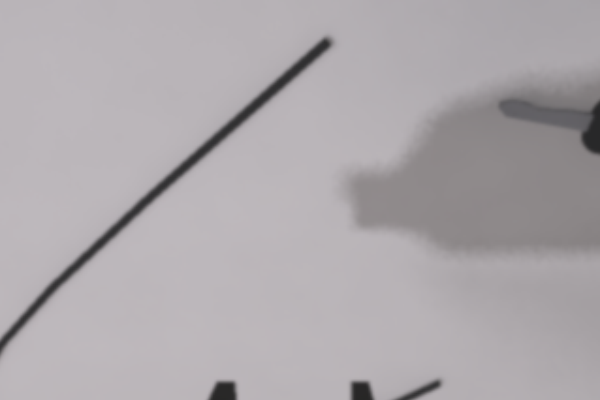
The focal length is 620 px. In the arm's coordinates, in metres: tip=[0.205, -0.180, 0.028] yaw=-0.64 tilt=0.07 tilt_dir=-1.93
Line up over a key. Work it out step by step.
Key: pixel (595, 124)
Spot straight below the gripper: (301, 223)
Offset right in the picture ≈ 0.097 m
Offset up in the picture ≈ 0.040 m
Picture right, in the arm's axes = (cos(yaw), sin(yaw)) = (cos(-0.64), sin(-0.64)) = (0.802, -0.597)
Picture up, in the arm's axes = (-sin(yaw), cos(yaw)) = (0.597, 0.802)
Move = offset right × picture right + offset up × picture up = 0.097 × (0.802, -0.597) + 0.040 × (0.597, 0.802) = (0.102, -0.026) m
Goal = tip + move = (0.205, -0.180) + (0.102, -0.026) = (0.307, -0.206) m
Length of the move = √(0.102² + (-0.026)²) = 0.105 m
Lined up to begin with (within 0.02 m)? 0.105 ≥ 0.02, so no
